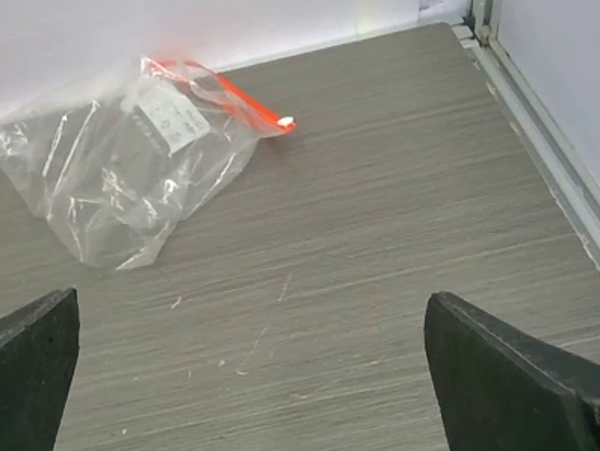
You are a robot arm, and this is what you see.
Prompt: What distance is the zip-top bag at pixel (123, 164) from the camera at? Reply in plain English.
Response: The camera is separated from the zip-top bag at pixel (123, 164) by 60.3 cm.

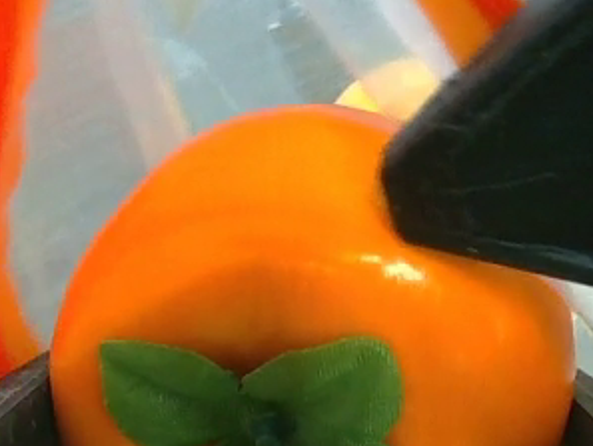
Prompt: What distance is pixel (162, 273) from the camera at? Reply in plain English.
Response: The camera is separated from pixel (162, 273) by 10.5 cm.

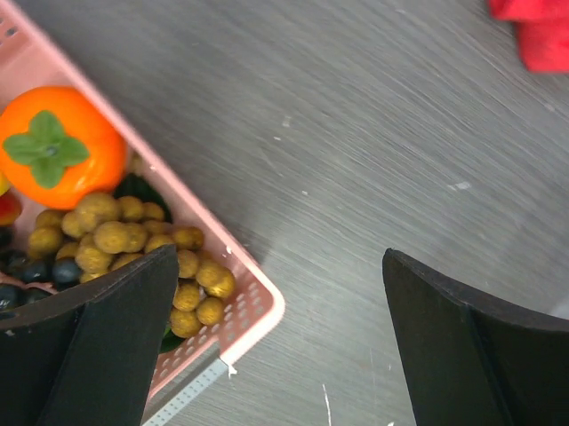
Prompt: What distance is pixel (536, 192) from the camera at? Reply in plain English.
Response: The camera is separated from pixel (536, 192) by 36.4 cm.

